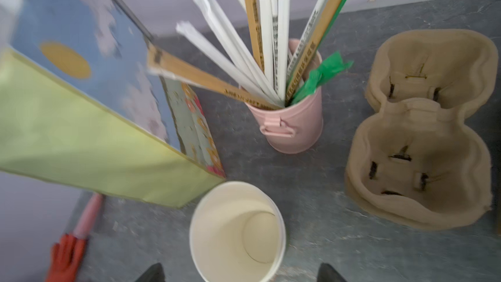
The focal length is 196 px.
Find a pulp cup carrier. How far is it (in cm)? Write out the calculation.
Location: (420, 132)
Edge pixels: (417, 228), (425, 29)
Apparent size = √((425 − 417)² + (228 − 29)²) = 199 px
Real size ≈ 21.5 cm
Depth = focal length × real size / apparent size = 196 × 21.5 / 199 = 21.2 cm
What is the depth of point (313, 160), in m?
0.291
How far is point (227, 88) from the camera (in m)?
0.204
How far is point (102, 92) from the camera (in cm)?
16.0
